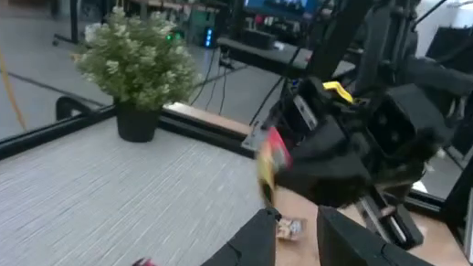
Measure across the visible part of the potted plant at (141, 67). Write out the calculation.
Actual size ≈ 14.9 cm
Edges: (104, 91), (183, 42)
Size in pixels = √((183 − 104)² + (91 − 42)²) = 93 px
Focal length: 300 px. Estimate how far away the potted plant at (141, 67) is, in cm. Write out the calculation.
Distance = focal length × actual size ÷ size in pixels = 300 × 14.9 ÷ 93 = 48.1 cm
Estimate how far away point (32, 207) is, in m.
0.35
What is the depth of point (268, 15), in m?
1.10
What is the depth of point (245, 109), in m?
3.24
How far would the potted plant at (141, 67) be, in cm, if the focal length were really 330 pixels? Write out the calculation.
Distance = focal length × actual size ÷ size in pixels = 330 × 14.9 ÷ 93 = 52.9 cm
